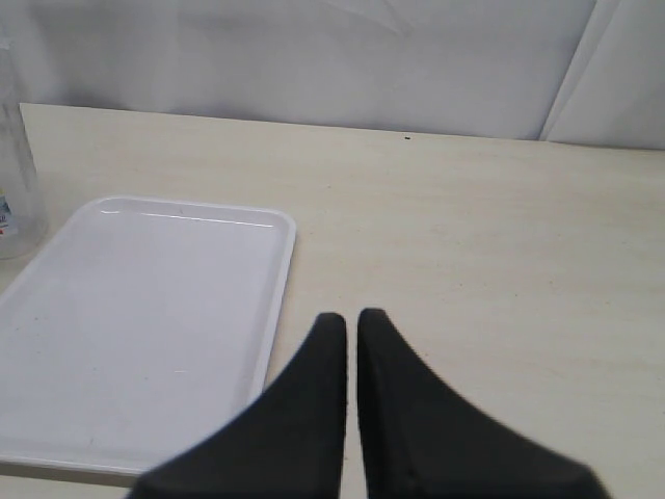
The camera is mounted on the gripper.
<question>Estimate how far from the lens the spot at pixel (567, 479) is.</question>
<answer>0.052 m.</answer>
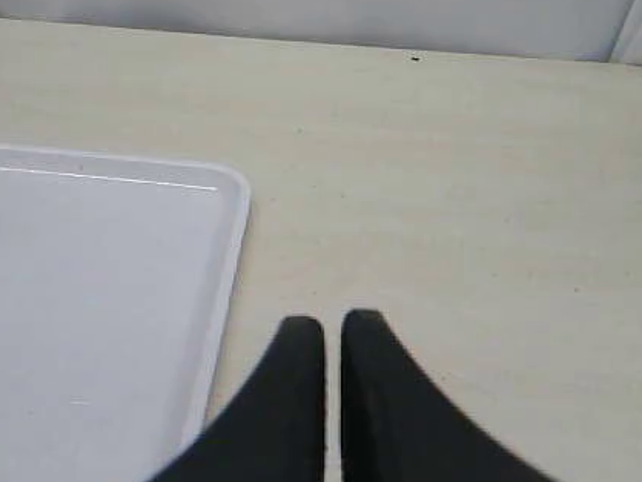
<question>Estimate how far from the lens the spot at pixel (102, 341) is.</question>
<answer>0.363 m.</answer>
